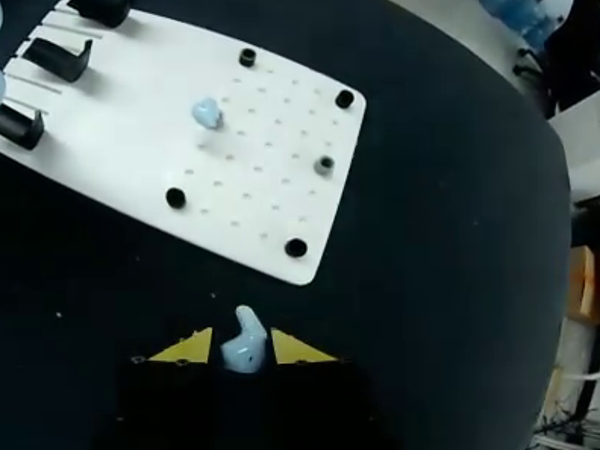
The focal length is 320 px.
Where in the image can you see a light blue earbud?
[243, 341]

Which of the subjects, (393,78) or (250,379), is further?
(393,78)

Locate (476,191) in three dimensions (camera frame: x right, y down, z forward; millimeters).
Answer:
(175, -30, 280)

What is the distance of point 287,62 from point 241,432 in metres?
0.276

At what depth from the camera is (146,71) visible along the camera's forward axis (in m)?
0.196

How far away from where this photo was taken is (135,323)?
0.578 feet

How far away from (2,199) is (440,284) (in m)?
0.349

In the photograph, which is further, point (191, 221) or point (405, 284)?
point (405, 284)

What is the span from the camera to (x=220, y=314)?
0.194 metres

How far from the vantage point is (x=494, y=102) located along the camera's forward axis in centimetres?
32.3

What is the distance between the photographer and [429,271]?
0.246 meters

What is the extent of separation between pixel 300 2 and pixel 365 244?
0.779 feet

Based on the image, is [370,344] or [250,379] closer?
[250,379]

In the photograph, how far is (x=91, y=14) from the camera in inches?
6.82

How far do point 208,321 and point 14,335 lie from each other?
5.69 inches

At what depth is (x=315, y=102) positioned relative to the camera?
23.0cm

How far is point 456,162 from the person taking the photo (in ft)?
0.910

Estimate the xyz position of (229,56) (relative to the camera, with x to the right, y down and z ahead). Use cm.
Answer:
(-5.0, -12.9, 21.7)
